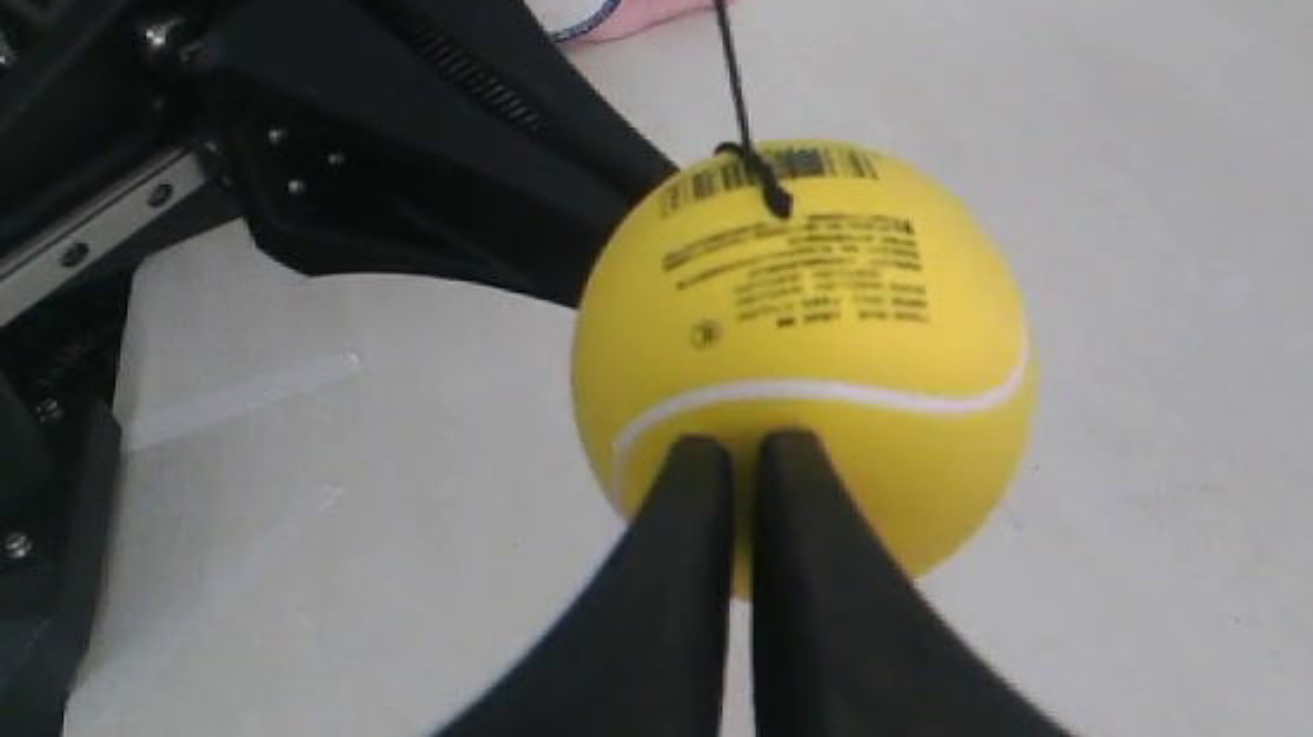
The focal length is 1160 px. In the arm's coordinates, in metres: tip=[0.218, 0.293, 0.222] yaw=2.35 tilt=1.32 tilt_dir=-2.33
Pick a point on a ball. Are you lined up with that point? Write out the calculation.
Ball: pixel (804, 327)
Where the gripper would land if it went straight down: (747, 510)
Error right in the picture ~ 0.008 m
Error up in the picture ~ 0.008 m
Picture right, in the arm's axes = (cos(yaw), sin(yaw)) = (cos(2.35), sin(2.35)) = (-0.703, 0.711)
Picture up, in the arm's axes = (-sin(yaw), cos(yaw)) = (-0.711, -0.703)
Move = error right * picture right + error up * picture up = 0.008 * (-0.703, 0.711) + 0.008 * (-0.711, -0.703) = (-0.011, 0.000) m
New position = tip + move = (0.218, 0.293) + (-0.011, 0.000) = (0.207, 0.293) m
Length of the move = sqrt((-0.011)**2 + 0.000**2) = 0.011 m
Lined up (within 0.02 m)? 0.011 < 0.02, so yes
